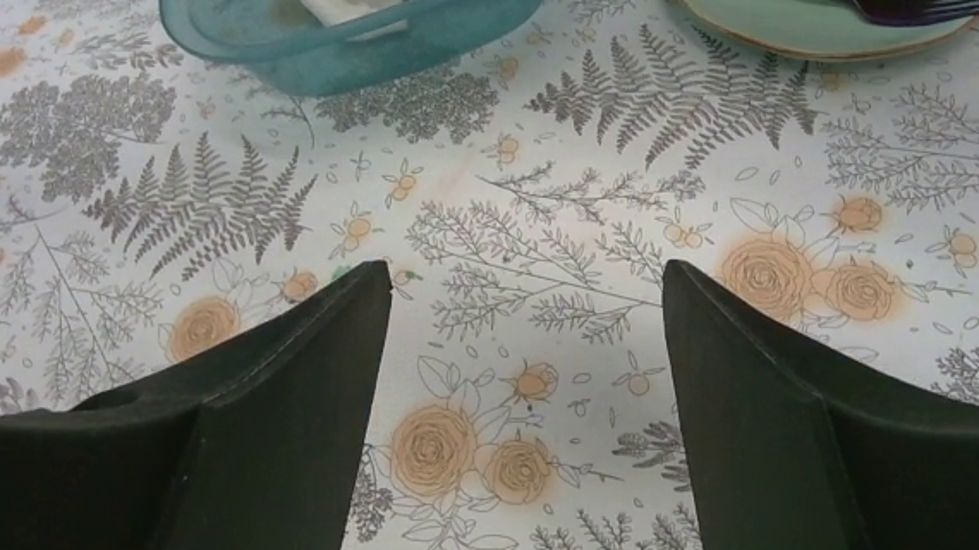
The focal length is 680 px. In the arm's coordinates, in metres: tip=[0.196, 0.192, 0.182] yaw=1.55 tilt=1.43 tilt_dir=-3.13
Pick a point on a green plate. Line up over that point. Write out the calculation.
Green plate: at (794, 21)
Where the gripper would land: (607, 439)
Error right in the picture ≈ 0.116 m
Error up in the picture ≈ 0.211 m
Picture right, in the arm's axes = (cos(yaw), sin(yaw)) = (cos(1.55), sin(1.55)) = (0.021, 1.000)
Picture up, in the arm's axes = (-sin(yaw), cos(yaw)) = (-1.000, 0.021)
Move = error right × picture right + error up × picture up = 0.116 × (0.021, 1.000) + 0.211 × (-1.000, 0.021) = (-0.209, 0.120) m
New position = tip + move = (0.196, 0.192) + (-0.209, 0.120) = (-0.013, 0.312) m
Length of the move = √((-0.209)² + 0.120²) = 0.241 m
Already lined up (within 0.02 m)? 0.241 ≥ 0.02, so no
